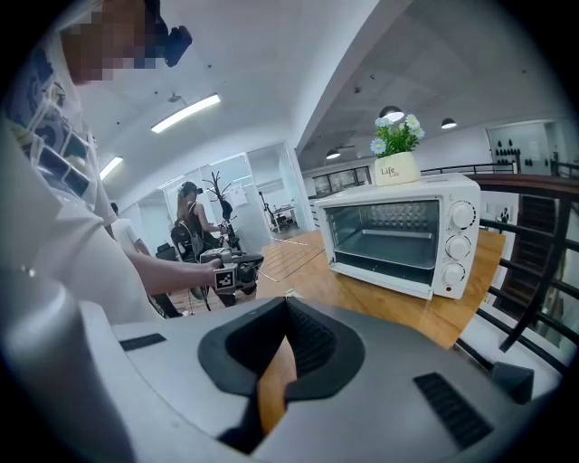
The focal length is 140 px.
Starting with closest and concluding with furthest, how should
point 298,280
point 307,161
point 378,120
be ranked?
point 378,120 → point 298,280 → point 307,161

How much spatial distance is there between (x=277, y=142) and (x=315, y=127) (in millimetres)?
1020

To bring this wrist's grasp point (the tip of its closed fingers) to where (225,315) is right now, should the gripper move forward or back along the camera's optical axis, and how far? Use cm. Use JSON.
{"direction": "back", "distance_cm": 3.5}

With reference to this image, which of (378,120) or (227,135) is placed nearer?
(378,120)

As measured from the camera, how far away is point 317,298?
387 millimetres

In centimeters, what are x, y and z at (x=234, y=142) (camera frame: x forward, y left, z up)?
(253.3, 116.0, 188.8)

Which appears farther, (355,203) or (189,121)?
(189,121)

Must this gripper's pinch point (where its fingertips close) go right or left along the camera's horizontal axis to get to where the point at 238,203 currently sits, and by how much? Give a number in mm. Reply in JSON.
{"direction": "left", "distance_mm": 1095}

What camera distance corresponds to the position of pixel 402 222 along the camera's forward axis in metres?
0.440

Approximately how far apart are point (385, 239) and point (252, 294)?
1.834m

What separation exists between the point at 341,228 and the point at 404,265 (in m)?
0.255

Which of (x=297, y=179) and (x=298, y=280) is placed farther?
(x=297, y=179)

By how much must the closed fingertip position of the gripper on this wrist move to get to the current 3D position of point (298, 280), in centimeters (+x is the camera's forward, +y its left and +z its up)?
(40.3, -4.4, -14.6)

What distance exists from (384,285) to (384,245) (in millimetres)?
150

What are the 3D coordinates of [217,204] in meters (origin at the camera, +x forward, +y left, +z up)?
(2.755, 1.551, 0.544)

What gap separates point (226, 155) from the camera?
2.584 meters

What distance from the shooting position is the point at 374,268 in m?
0.368

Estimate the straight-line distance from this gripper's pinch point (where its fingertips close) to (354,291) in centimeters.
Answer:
35.3

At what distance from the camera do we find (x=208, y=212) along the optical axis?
2.742 meters

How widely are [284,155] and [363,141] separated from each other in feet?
11.315

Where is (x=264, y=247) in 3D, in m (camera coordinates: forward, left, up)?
(1.014, 0.181, -0.134)

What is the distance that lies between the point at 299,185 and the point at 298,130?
1.152 metres

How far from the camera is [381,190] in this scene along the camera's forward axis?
28.8 centimetres

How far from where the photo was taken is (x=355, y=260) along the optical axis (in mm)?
424

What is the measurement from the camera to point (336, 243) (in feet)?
1.594

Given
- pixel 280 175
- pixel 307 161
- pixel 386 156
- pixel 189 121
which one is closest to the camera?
pixel 386 156

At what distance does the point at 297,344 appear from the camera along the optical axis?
0.086 metres
